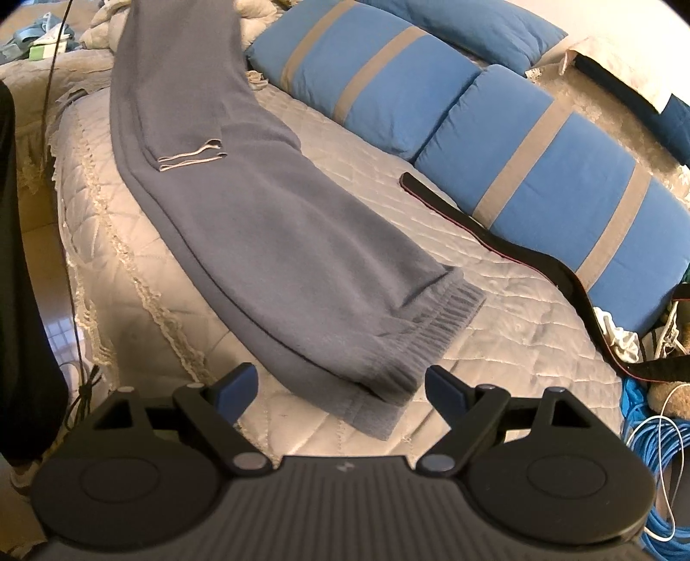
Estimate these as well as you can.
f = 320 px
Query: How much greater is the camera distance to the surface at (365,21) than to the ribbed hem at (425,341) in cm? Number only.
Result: 37.9
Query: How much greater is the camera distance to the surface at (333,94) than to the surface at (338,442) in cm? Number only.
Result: 47.0
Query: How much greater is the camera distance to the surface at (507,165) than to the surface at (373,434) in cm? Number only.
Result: 31.7
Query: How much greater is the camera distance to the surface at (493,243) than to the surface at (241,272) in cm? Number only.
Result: 27.0
